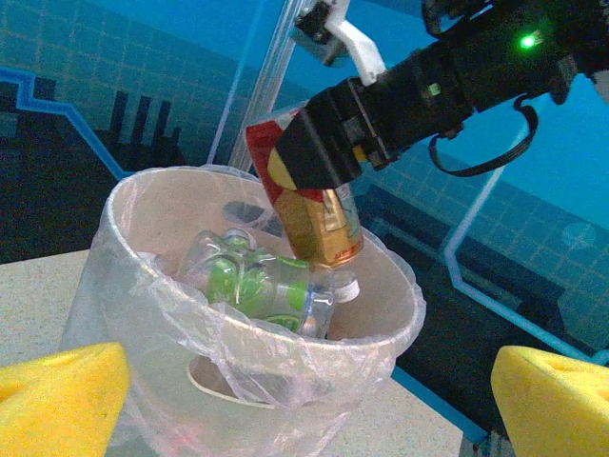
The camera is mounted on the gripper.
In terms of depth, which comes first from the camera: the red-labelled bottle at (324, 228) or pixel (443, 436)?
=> red-labelled bottle at (324, 228)
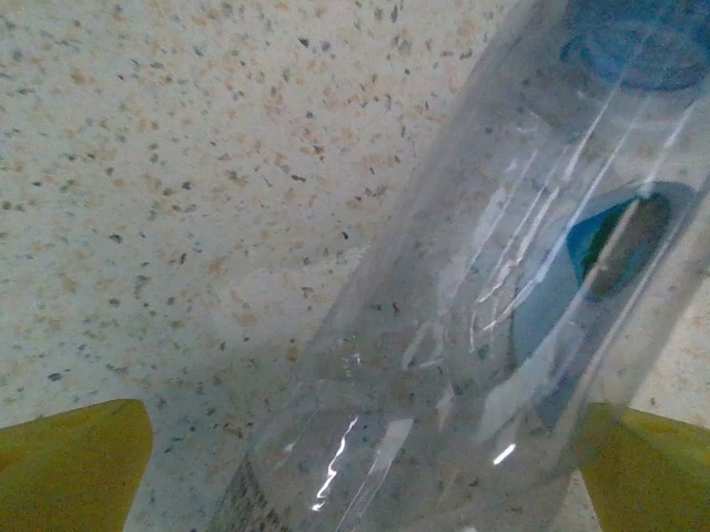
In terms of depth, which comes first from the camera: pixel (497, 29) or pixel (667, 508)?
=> pixel (667, 508)
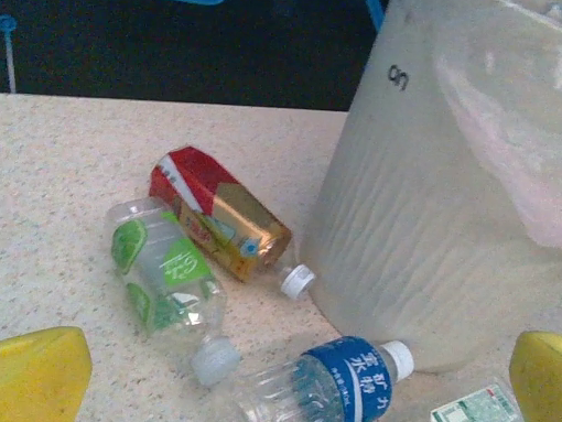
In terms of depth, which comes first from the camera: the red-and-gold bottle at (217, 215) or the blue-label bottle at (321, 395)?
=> blue-label bottle
